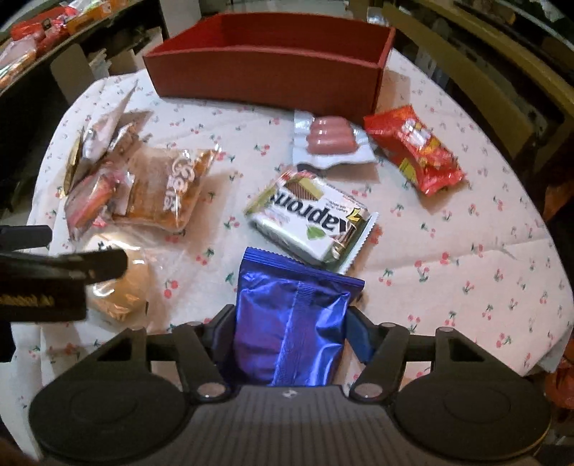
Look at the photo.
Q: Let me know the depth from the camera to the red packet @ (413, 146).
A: 20.2 cm
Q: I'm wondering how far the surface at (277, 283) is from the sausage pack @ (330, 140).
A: 14.0 cm
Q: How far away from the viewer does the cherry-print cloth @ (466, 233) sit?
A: 19.2 cm
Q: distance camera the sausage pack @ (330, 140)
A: 21.6 cm
